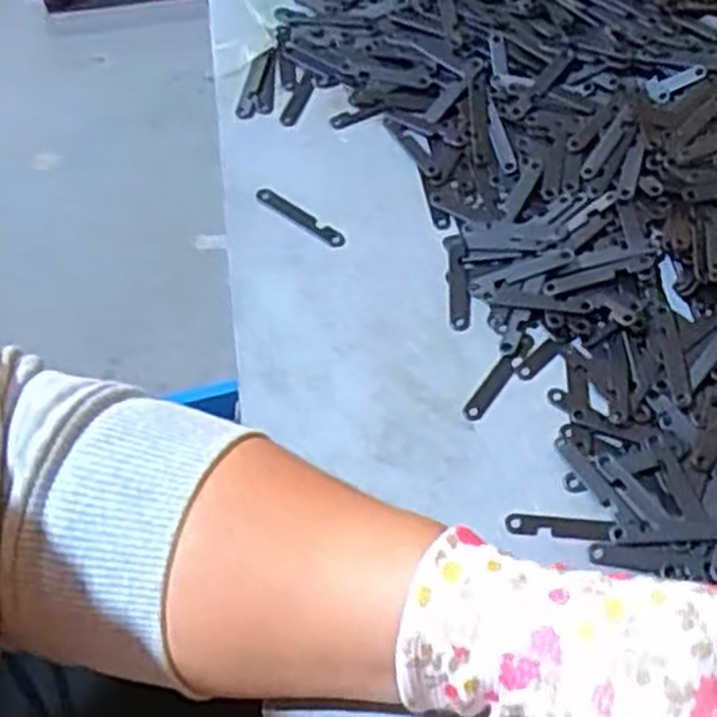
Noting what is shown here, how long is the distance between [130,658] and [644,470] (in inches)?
8.26

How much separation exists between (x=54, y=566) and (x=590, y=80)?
347 mm

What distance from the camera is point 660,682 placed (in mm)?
246

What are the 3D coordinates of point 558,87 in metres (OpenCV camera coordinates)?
(0.106, -0.142, 0.472)

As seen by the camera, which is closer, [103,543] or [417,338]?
[103,543]

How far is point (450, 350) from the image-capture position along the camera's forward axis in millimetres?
413

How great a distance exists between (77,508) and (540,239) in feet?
0.781

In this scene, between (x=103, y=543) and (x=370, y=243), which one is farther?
(x=370, y=243)

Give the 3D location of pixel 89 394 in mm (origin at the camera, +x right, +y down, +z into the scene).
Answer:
(-92, 13, 336)

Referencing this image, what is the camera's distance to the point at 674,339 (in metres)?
0.395

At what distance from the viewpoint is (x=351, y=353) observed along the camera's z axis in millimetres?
414

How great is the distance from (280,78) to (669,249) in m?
0.233

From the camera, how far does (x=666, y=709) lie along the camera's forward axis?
0.242 m

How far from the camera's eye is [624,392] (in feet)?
1.269

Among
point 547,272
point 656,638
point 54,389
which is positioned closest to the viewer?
point 656,638

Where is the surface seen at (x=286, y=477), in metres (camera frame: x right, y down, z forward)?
(-0.023, 0.041, 0.318)

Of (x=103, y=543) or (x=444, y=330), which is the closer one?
(x=103, y=543)

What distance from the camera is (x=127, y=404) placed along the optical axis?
339mm

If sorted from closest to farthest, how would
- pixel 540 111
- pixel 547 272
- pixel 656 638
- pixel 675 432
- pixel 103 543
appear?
pixel 656 638
pixel 103 543
pixel 675 432
pixel 547 272
pixel 540 111

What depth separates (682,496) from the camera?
1.190ft

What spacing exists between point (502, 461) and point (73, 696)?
0.276 meters

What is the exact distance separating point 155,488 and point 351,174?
221 mm

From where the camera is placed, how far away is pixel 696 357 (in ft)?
1.274
